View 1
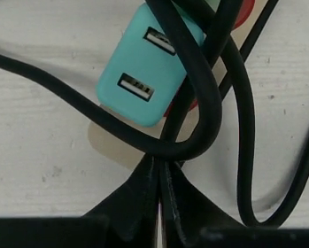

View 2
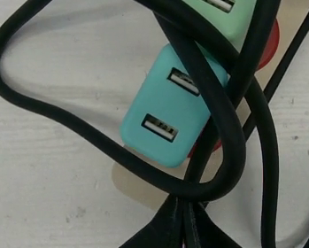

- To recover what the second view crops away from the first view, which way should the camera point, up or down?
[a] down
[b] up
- a
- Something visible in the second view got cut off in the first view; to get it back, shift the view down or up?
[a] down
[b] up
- b
